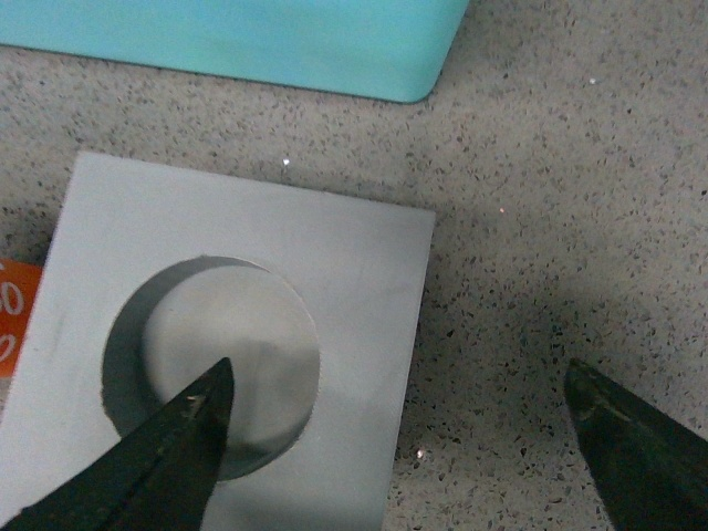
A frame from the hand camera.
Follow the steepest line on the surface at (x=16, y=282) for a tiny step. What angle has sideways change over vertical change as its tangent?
6 deg
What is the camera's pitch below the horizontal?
81 deg
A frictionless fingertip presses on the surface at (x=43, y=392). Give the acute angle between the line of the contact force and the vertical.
1 deg
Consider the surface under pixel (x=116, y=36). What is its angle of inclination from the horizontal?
86 deg
